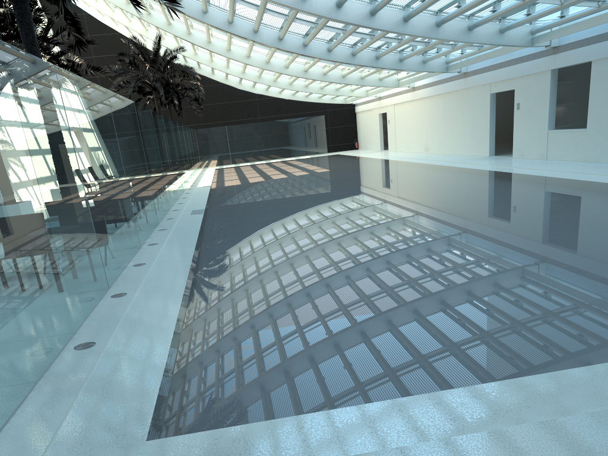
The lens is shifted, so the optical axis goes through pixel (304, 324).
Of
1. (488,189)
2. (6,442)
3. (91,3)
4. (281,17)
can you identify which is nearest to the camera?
(6,442)

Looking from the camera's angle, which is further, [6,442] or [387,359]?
[387,359]

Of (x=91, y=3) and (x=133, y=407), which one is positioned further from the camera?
(x=91, y=3)

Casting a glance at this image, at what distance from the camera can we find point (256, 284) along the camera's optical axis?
6.38 metres

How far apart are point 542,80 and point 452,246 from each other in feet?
40.6

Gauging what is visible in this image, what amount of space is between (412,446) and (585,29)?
47.1 feet

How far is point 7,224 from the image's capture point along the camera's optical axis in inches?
158

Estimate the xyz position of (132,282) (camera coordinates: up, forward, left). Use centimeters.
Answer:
(57, 697, 231)

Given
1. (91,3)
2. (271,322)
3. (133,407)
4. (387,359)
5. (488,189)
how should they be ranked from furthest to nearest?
1. (91,3)
2. (488,189)
3. (271,322)
4. (387,359)
5. (133,407)

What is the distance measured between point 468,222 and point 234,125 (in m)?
31.3

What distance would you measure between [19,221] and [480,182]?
11733 millimetres

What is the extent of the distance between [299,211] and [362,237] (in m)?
3.96

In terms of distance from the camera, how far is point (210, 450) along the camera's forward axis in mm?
3005

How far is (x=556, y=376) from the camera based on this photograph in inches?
134

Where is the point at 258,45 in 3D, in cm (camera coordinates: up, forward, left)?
(1198, 2223, 195)

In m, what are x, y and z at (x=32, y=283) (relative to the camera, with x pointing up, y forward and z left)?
(0.34, 4.33, 2.27)

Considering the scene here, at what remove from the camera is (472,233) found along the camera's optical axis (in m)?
7.80

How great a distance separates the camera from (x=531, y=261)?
6.03 m

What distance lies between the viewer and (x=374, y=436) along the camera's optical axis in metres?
2.95

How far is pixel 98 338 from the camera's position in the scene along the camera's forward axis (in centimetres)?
498

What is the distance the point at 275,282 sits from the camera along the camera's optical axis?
6.34 m

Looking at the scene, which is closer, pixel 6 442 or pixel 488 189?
pixel 6 442

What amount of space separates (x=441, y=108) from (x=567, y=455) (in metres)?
24.3
